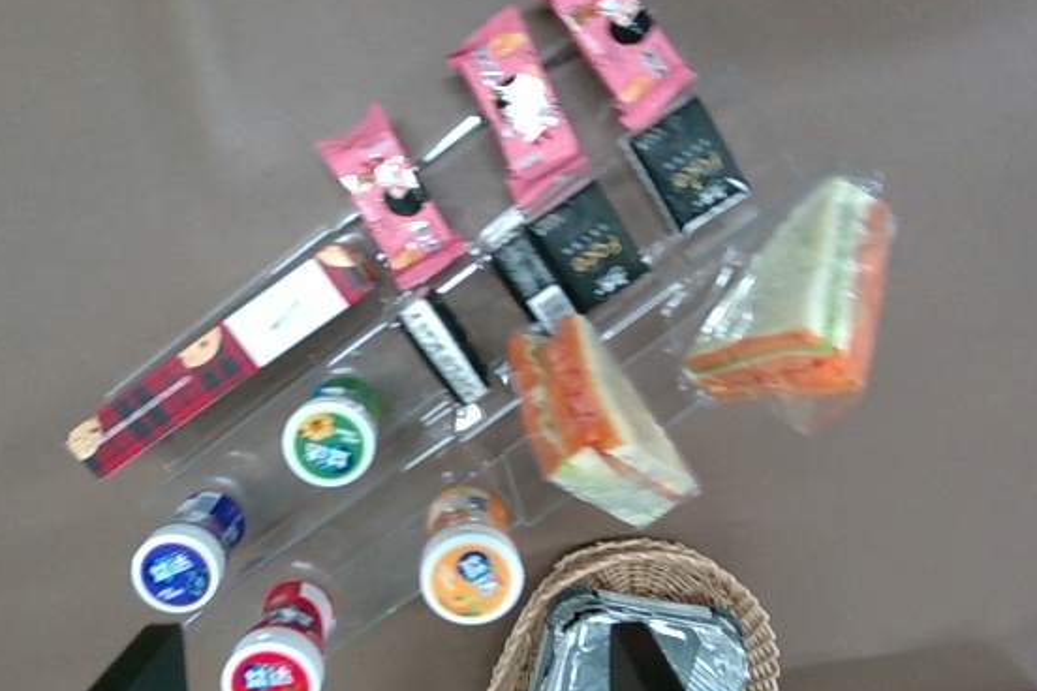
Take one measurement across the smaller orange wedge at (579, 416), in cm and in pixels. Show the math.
Actual size ≈ 14.7 cm
Edges: (523, 335), (653, 521)
Apparent size = sqrt((653 - 523)^2 + (521 - 335)^2) = 227 px
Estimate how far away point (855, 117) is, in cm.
56.9
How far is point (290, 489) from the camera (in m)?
0.605
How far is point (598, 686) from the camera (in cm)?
58.1
